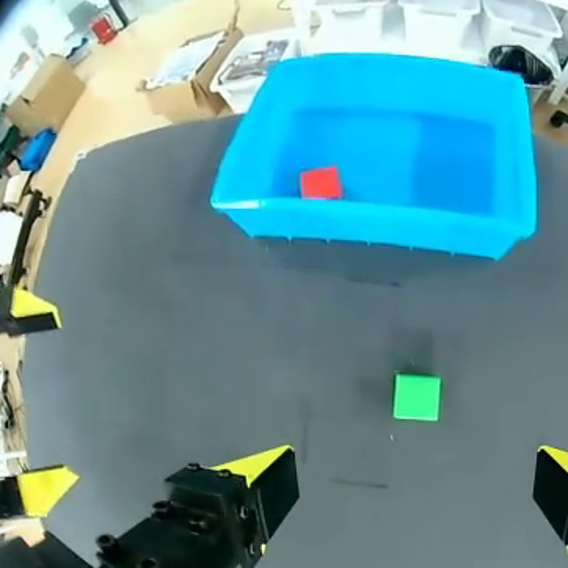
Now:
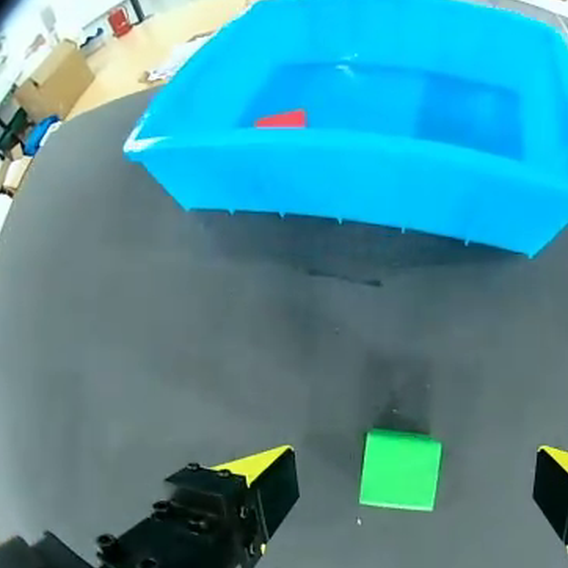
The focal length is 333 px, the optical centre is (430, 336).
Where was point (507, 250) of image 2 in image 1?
[480, 256]
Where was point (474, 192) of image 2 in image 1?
[454, 229]
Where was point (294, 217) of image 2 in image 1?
[336, 241]
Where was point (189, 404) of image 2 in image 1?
[272, 371]
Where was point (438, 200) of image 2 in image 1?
[432, 232]
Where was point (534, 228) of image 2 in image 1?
[495, 244]
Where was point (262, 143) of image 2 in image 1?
[324, 208]
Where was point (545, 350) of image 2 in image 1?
[507, 322]
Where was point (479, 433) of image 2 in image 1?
[465, 376]
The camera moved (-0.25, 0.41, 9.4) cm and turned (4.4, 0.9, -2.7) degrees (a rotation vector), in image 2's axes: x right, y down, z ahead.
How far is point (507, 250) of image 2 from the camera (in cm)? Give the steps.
Same point in image 1: (480, 256)
Lens distortion: small
Corrected for the turn = (480, 256) rotated by (-4.4, -0.9, 2.7) degrees = (477, 285)
Disparity in y = 285 - 250 = 35 px
Pixels from centre = 285 - 336 = -51 px
Depth = (focal length * move down - pixels from centre * move ahead) / disparity = (333 * 0.41 - (-51) * 9.4) / 35 = (136.53 - (-479.4)) / 35 = 615.93 / 35 = 17.6 cm
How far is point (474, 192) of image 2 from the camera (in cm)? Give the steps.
Same point in image 1: (454, 229)
Lens distortion: too large to triangulate
Depth by eye: about 12.5 cm
